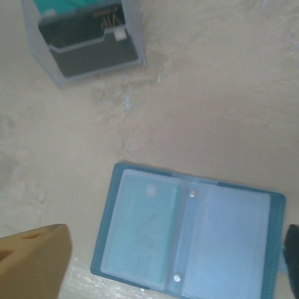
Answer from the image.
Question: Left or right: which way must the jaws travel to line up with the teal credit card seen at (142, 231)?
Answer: left

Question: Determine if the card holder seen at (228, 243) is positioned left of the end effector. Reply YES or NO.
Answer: NO

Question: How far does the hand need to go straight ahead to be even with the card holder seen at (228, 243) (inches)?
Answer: 3.1

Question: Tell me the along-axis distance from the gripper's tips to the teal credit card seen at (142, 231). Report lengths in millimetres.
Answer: 94

